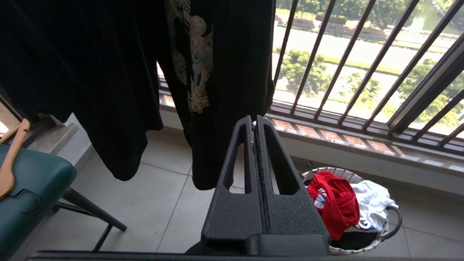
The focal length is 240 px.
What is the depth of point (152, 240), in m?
1.168
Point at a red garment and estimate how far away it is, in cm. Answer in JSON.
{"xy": [339, 213], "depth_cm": 81.8}
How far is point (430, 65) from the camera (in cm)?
101.3
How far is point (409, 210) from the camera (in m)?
1.316
